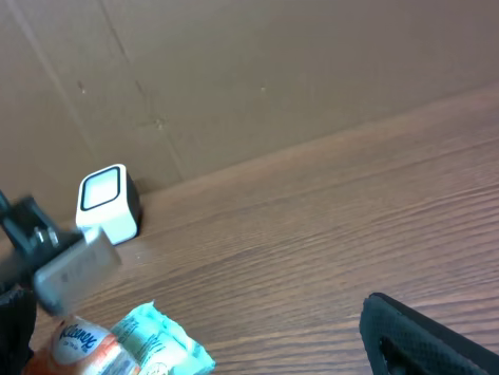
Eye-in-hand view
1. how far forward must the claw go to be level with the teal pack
about 2.2 in
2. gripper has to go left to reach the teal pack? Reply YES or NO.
YES
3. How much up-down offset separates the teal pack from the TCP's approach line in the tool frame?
3.5 in down
